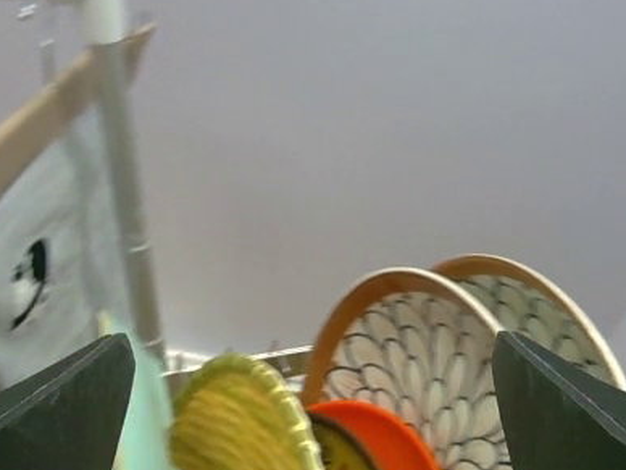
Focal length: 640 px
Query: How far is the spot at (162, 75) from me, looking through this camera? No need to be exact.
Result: 616 mm
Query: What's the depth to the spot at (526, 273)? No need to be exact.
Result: 282 mm
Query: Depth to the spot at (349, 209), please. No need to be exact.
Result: 692 mm
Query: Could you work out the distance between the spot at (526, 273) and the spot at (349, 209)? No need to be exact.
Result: 417 mm
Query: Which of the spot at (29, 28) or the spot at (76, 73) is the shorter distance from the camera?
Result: the spot at (76, 73)
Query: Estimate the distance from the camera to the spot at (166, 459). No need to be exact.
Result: 256 mm
